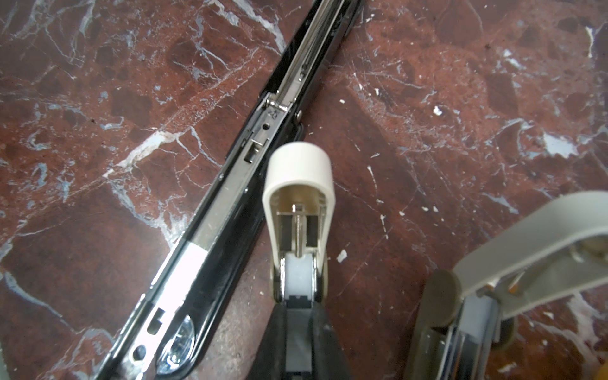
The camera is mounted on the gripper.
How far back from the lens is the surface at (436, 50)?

15.8 cm

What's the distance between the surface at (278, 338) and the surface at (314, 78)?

12.1 cm

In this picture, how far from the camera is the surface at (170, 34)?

16.6 cm

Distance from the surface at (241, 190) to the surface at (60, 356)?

13.1 cm

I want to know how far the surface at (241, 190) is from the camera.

10.7 cm

